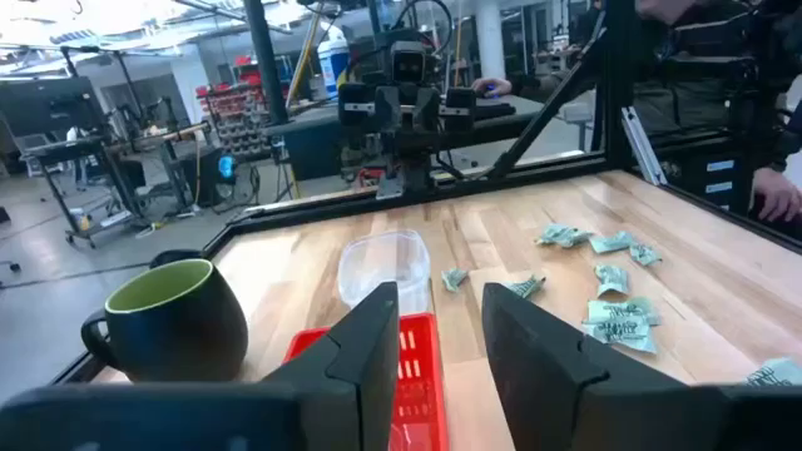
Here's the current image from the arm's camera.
A hand reaching in from which edge of the photo is more likely to knock the dark green cup, right or left?
Left.
Scanning the image from left to right, would you reach the dark green cup before or after the gripper?
Before.
